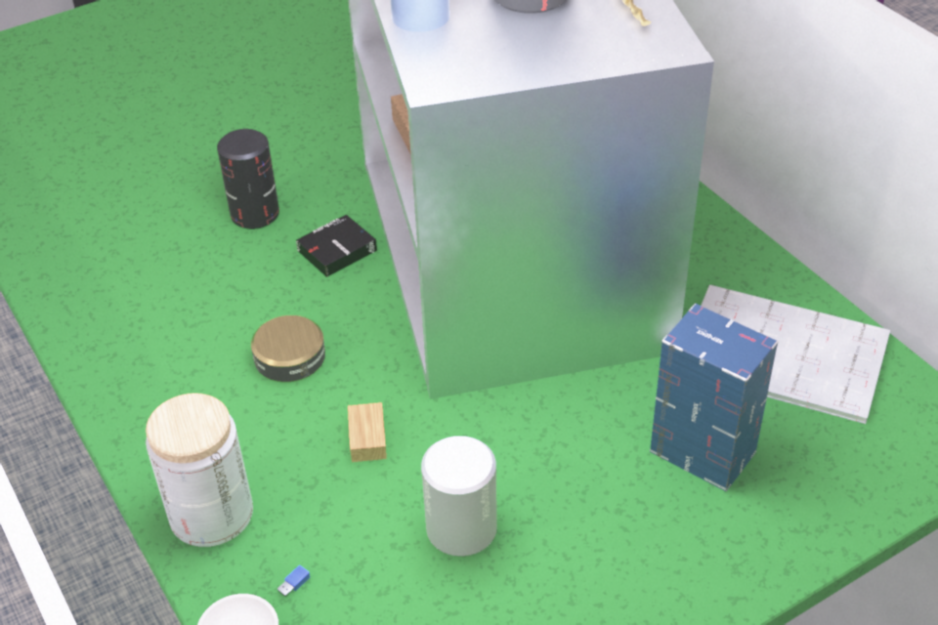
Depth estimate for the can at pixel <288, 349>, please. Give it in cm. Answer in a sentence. The can at pixel <288, 349> is at a depth of 150 centimetres.
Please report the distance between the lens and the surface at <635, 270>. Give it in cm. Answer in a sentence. The z-distance from the camera to the surface at <635, 270> is 142 centimetres.
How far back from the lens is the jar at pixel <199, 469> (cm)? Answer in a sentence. The jar at pixel <199, 469> appears at a camera distance of 125 centimetres.
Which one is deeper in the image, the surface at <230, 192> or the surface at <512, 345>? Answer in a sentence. In terms of distance to the camera, between the surface at <512, 345> and the surface at <230, 192> the larger belongs to the surface at <230, 192>.
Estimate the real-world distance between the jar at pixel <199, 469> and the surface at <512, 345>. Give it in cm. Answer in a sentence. Between the jar at pixel <199, 469> and the surface at <512, 345>, the distance is 39 centimetres.
